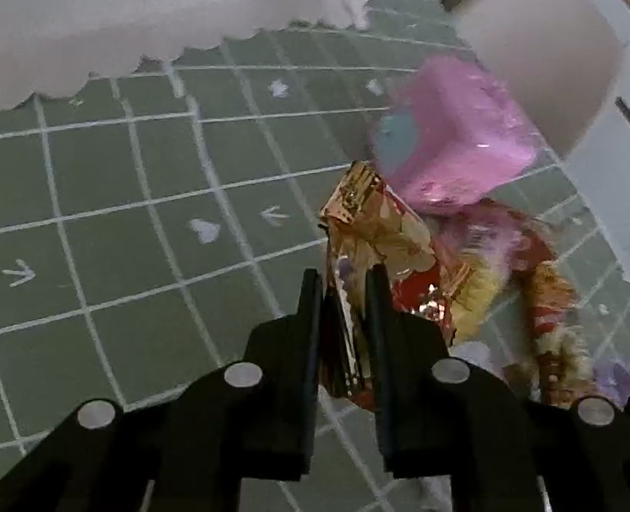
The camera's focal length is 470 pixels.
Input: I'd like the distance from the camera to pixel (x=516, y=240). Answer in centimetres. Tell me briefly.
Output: From where the picture was taken, pixel (x=516, y=240) is about 33.5 cm away.
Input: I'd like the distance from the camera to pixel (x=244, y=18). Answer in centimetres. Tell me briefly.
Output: From where the picture was taken, pixel (x=244, y=18) is about 33.9 cm away.
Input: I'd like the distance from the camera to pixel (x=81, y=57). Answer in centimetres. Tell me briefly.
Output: From where the picture was taken, pixel (x=81, y=57) is about 24.4 cm away.
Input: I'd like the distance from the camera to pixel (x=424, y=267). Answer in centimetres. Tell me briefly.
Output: From where the picture was taken, pixel (x=424, y=267) is about 13.7 cm away.
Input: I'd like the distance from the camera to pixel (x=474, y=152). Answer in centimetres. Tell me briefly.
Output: From where the picture was taken, pixel (x=474, y=152) is about 26.4 cm away.
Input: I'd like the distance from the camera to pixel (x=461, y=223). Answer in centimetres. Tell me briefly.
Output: From where the picture was taken, pixel (x=461, y=223) is about 33.7 cm away.
